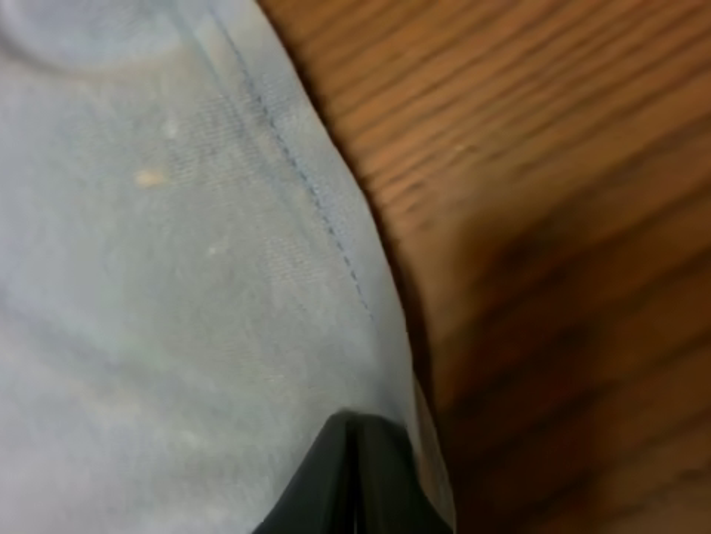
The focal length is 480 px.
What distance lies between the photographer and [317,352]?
0.099 m

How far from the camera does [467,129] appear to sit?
93 millimetres

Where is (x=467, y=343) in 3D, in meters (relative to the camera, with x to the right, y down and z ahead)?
(0.022, 0.015, 0.093)

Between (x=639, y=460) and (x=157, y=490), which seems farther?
(x=157, y=490)

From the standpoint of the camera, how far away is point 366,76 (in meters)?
0.098

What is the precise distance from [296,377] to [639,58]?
88 mm

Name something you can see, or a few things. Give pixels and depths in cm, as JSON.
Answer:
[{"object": "blue fabric", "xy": [108, 267], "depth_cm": 11.1}]

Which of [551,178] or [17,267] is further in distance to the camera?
[17,267]

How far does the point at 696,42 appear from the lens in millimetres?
82

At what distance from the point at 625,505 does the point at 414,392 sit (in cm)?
4.2

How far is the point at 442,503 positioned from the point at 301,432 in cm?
3.1

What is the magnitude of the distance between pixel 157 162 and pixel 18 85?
0.046 meters

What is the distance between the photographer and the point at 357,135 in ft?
0.323

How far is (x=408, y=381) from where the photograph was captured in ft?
0.305

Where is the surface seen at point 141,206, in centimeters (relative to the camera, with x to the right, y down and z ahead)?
(-4.9, -1.4, 10.9)

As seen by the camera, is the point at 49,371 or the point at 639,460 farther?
the point at 49,371

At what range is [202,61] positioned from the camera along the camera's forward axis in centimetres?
10.6

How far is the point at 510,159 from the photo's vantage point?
0.090 m
